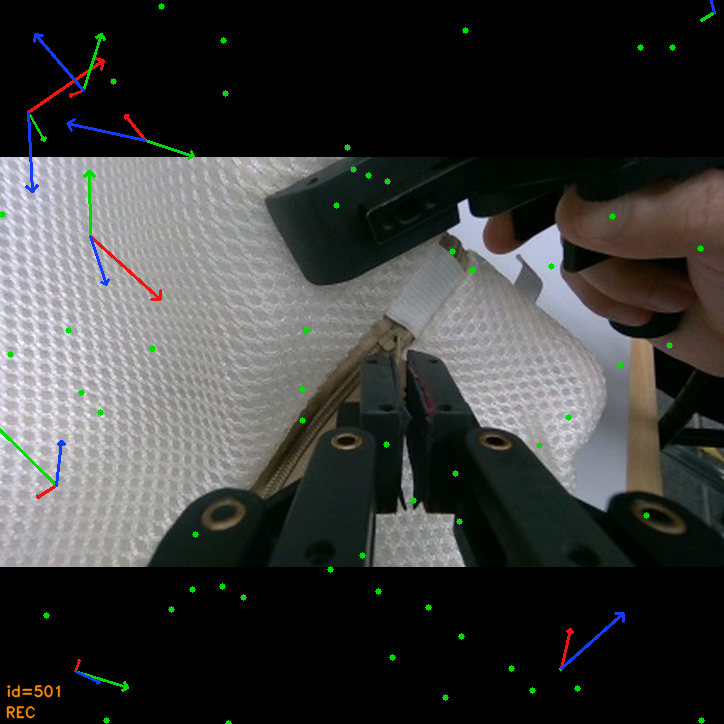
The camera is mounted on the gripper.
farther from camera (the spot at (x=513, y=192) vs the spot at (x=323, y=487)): The spot at (x=513, y=192).
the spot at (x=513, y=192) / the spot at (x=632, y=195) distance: 30 mm.
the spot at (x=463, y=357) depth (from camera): 141 mm.
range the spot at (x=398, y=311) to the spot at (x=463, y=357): 30 mm.
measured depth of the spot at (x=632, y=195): 91 mm.
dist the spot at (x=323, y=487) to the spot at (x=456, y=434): 30 mm.
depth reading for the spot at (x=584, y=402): 140 mm.
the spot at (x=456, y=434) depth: 76 mm.
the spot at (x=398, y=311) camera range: 138 mm.
